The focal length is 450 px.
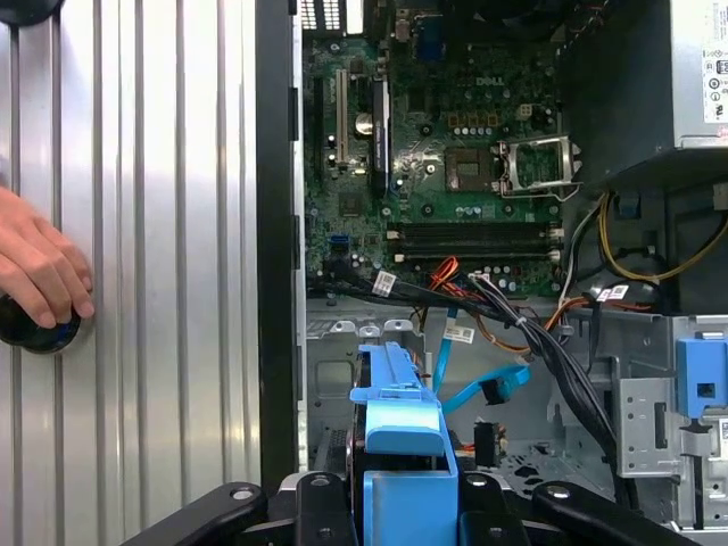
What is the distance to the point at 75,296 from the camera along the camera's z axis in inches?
15.69

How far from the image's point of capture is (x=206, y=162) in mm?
438

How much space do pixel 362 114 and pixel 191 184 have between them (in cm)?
17.7

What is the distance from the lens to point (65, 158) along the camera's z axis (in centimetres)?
43.4

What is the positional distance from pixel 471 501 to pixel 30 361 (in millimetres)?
473

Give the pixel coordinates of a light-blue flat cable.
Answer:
[493,387]

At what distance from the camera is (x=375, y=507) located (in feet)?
0.342

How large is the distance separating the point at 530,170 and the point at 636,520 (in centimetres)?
37.4

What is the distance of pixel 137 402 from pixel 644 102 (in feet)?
1.618

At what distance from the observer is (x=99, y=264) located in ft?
1.418

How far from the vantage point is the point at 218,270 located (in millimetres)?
437

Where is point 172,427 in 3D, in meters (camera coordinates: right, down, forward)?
(-0.182, 0.143, 0.431)

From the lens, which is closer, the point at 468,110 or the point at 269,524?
the point at 269,524

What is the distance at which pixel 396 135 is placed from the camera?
423 mm

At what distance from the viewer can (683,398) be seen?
269 millimetres

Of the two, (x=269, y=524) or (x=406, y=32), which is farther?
(x=406, y=32)

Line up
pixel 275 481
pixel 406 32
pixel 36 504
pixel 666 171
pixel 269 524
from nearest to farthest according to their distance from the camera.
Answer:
pixel 269 524 < pixel 275 481 < pixel 666 171 < pixel 406 32 < pixel 36 504

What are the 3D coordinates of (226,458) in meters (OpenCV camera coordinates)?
(-0.130, 0.175, 0.434)
